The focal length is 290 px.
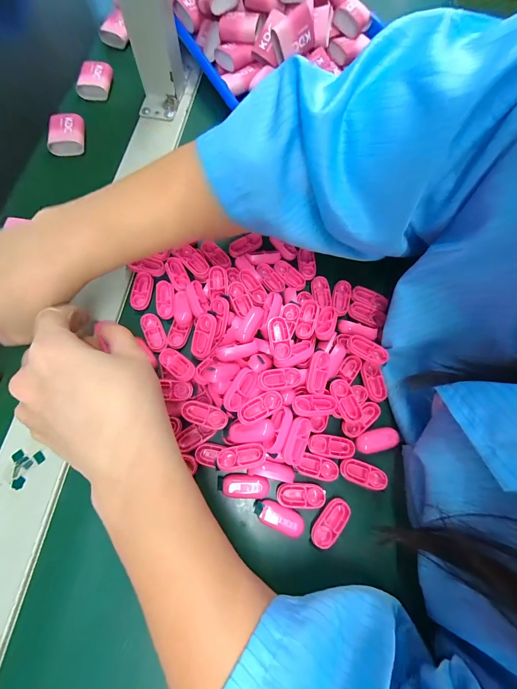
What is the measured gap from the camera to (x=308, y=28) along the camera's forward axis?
0.301 metres

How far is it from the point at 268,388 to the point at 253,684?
14.2cm

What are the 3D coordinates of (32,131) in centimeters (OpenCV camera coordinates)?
(-81.7, -76.9, 104.4)

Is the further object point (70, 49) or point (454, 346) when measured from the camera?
point (70, 49)

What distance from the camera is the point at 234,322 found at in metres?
0.225

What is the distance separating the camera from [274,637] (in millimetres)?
135

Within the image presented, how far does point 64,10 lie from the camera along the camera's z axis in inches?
30.93

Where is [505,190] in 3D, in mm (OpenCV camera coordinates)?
(126, -79, 147)

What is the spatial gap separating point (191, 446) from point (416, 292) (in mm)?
202

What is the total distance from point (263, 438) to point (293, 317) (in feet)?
0.318

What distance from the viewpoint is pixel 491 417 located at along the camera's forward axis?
15.6cm

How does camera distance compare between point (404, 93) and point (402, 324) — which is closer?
point (404, 93)

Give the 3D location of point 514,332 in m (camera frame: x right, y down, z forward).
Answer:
(0.162, -0.008, 0.183)

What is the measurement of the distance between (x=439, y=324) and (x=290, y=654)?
0.215m

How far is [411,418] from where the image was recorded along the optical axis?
21.7 cm

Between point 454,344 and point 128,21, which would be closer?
point 454,344

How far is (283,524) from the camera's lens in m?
0.197

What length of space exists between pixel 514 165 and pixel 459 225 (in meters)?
0.039

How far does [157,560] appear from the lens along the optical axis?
13.4 centimetres

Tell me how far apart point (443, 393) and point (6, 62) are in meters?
1.418

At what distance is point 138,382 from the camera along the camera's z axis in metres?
0.171

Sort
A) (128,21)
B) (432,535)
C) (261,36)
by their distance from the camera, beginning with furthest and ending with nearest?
(261,36) → (128,21) → (432,535)

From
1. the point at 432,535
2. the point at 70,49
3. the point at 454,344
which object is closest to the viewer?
the point at 432,535
